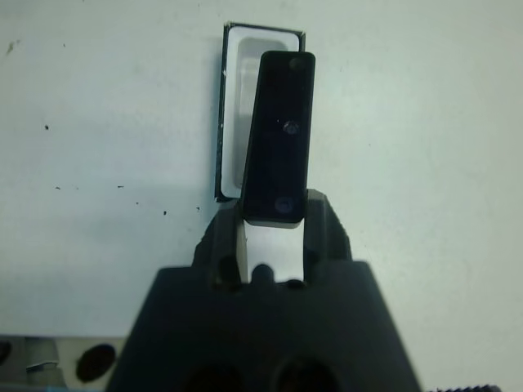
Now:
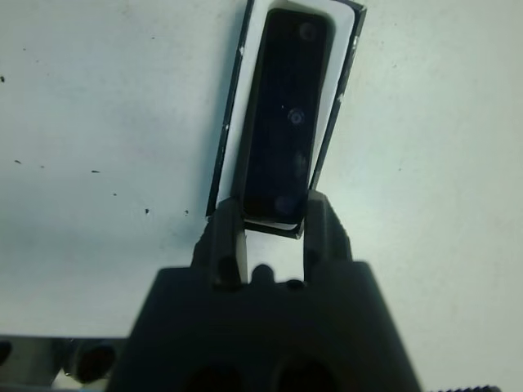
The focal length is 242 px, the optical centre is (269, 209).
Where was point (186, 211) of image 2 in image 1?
[198, 208]
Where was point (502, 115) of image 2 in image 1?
[440, 91]
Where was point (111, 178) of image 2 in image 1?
[133, 189]
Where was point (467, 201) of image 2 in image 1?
[436, 164]
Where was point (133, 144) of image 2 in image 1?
[150, 160]
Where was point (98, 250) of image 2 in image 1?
[124, 254]
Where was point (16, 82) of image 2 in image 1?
[57, 127]
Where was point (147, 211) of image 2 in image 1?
[165, 212]
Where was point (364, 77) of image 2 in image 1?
[320, 84]
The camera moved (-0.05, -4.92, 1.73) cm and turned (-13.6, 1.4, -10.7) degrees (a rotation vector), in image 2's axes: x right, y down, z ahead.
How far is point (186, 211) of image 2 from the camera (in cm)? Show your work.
In image 1: (198, 208)
Lens distortion: small
Corrected for the turn = (198, 208) rotated by (13.6, -1.4, 10.7) degrees = (196, 135)
Shift in y = 135 - 211 = -76 px
Pixels from centre = 135 - 209 = -74 px
Depth = (focal length * move down - pixels from centre * move ahead) / shift = (242 * (-4.92) - (-74) * 1.73) / (-76) = (-1190.64 - (-128.02)) / (-76) = -1062.62 / (-76) = 14.0 cm
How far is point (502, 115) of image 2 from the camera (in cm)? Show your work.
In image 1: (440, 91)
Lens distortion: small
Corrected for the turn = (440, 91) rotated by (13.6, -1.4, 10.7) degrees = (482, 53)
Shift in y = 53 - 115 = -62 px
Pixels from centre = 53 - 209 = -156 px
Depth = (focal length * move down - pixels from centre * move ahead) / shift = (242 * (-4.92) - (-156) * 1.73) / (-62) = (-1190.64 - (-269.88)) / (-62) = -920.76 / (-62) = 14.9 cm
